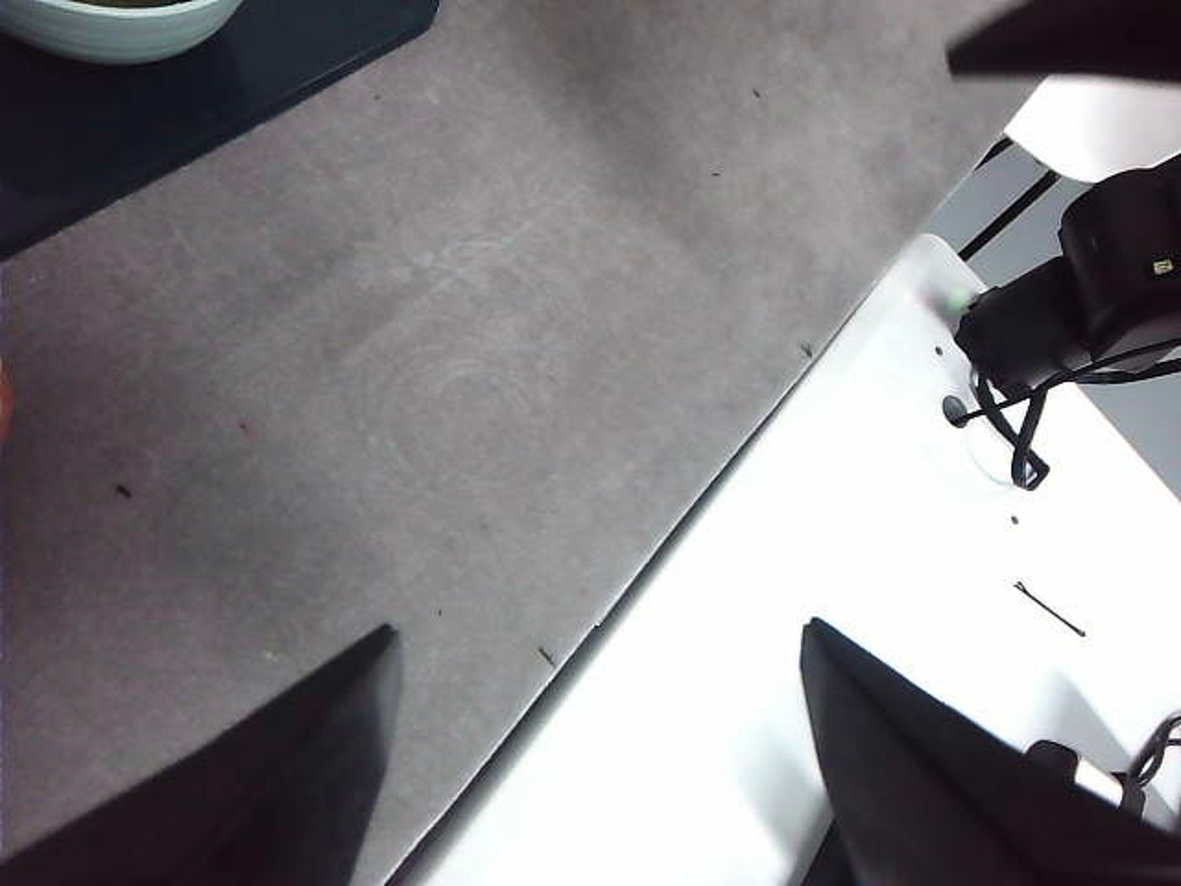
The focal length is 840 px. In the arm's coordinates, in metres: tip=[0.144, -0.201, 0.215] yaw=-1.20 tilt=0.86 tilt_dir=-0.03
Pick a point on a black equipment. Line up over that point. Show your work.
Black equipment: pixel (1108, 275)
Spot straight below the gripper: (370, 744)
Error right in the picture ≈ 0.293 m
Error up in the picture ≈ 0.205 m
Picture right, in the arm's axes = (cos(yaw), sin(yaw)) = (cos(-1.20), sin(-1.20)) = (0.362, -0.932)
Picture up, in the arm's axes = (-sin(yaw), cos(yaw)) = (0.932, 0.362)
Move = error right × picture right + error up × picture up = 0.293 × (0.362, -0.932) + 0.205 × (0.932, 0.362) = (0.297, -0.199) m
New position = tip + move = (0.144, -0.201) + (0.297, -0.199) = (0.441, -0.400) m
Length of the move = √(0.297² + (-0.199)²) = 0.358 m
Lined up before moving (within 0.02 m)? 0.358 ≥ 0.02, so no
